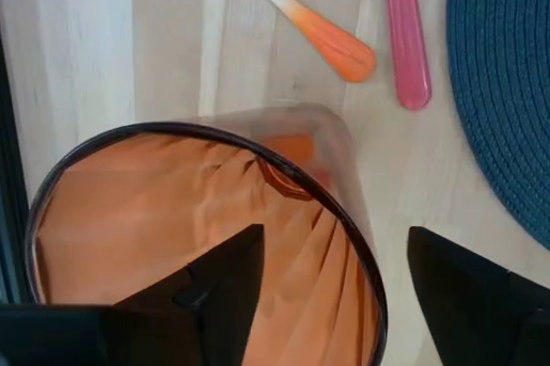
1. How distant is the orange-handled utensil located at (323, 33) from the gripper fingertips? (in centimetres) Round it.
13 centimetres
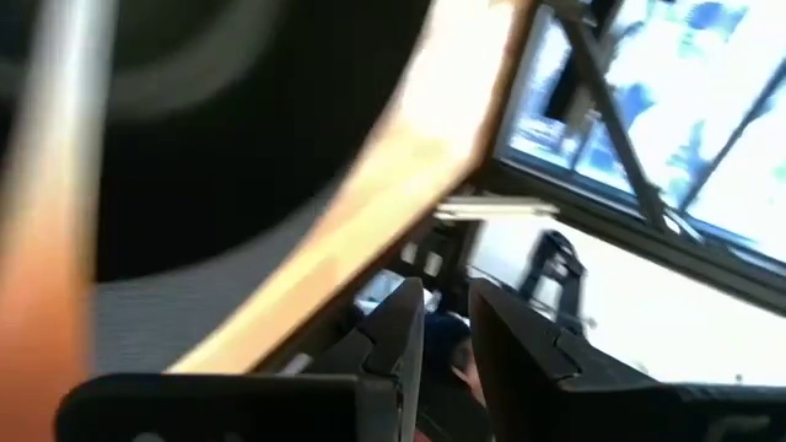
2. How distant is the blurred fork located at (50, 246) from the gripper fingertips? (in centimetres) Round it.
11 centimetres
